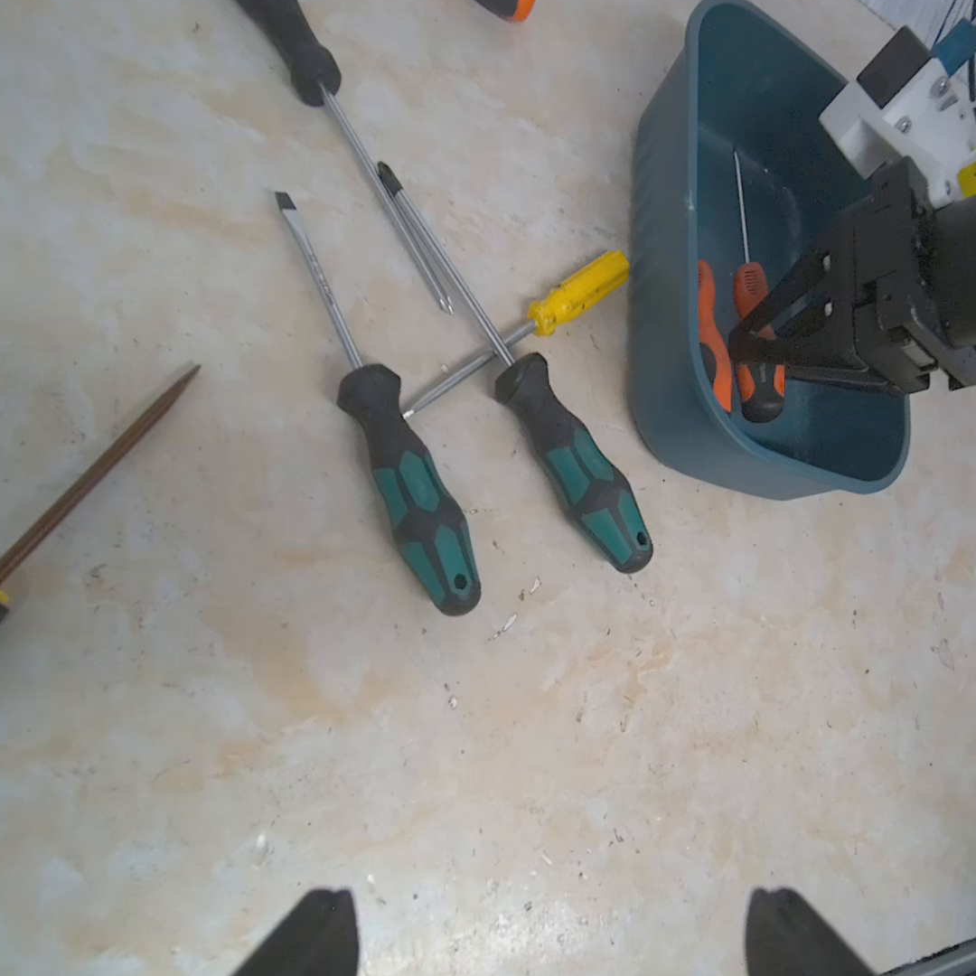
After turning the picture upside down, would the slimmer yellow screwdriver at (x=600, y=275) end up nearer the bottom edge than the brown shaft at (x=130, y=436)? -> yes
With pixel x growing to the right, is the x of the green-handled screwdriver at (x=595, y=490) minus the x of the brown shaft at (x=130, y=436) negative or positive? -> positive
Scanning this photo from bottom to top, which do you reach first, the slimmer yellow screwdriver at (x=600, y=275) or the green-handled screwdriver at (x=595, y=490)? -> the green-handled screwdriver
At a constant speed, which of the brown shaft at (x=130, y=436) or the slimmer yellow screwdriver at (x=600, y=275) would the camera reach sooner if heading straight for it? -> the brown shaft
Counting items across the picture from one side, which side, left or right, should you count from for the brown shaft at (x=130, y=436) to be counted before the green-handled screwdriver at (x=595, y=490)? -> left
Would it be accurate to say the slimmer yellow screwdriver at (x=600, y=275) is farther from the camera than the brown shaft at (x=130, y=436)? -> yes
